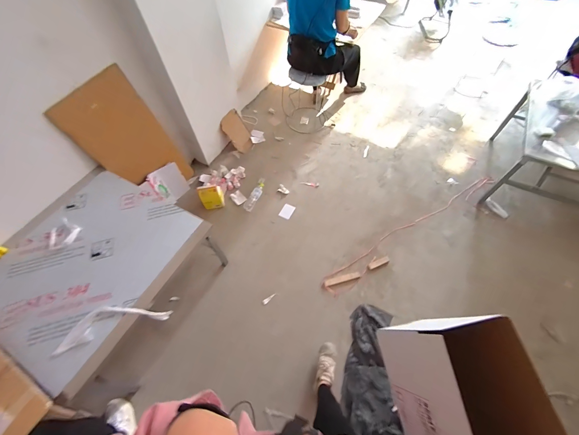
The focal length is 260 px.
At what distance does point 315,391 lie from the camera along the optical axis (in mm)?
1236

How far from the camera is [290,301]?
153.7 centimetres

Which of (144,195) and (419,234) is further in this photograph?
(419,234)

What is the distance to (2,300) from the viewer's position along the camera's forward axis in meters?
1.056

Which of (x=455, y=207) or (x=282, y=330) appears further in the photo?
(x=455, y=207)

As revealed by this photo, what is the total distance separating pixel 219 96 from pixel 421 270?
2004 millimetres

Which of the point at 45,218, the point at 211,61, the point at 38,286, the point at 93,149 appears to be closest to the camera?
the point at 38,286

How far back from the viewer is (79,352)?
0.944 metres

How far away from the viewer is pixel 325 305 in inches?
59.96

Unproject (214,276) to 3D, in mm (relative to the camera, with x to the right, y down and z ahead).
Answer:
(-475, 373, 1626)

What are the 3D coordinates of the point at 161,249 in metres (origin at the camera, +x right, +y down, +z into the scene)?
(-0.604, 0.151, 1.208)

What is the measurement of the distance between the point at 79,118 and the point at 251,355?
158.5 cm

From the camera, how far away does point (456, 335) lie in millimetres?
567

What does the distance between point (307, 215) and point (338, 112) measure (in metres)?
1.246

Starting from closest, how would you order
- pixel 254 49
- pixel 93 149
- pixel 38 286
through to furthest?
pixel 38 286 < pixel 93 149 < pixel 254 49

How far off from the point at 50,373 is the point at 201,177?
54.71 inches

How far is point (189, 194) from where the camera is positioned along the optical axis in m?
1.932

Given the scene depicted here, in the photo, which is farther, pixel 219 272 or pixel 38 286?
pixel 219 272

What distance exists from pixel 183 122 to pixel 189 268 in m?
1.068

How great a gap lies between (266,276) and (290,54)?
1644 mm

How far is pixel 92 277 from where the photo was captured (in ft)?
3.653

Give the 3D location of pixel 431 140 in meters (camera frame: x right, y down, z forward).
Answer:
(1.250, -0.677, 2.248)

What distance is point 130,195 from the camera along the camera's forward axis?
4.320 ft
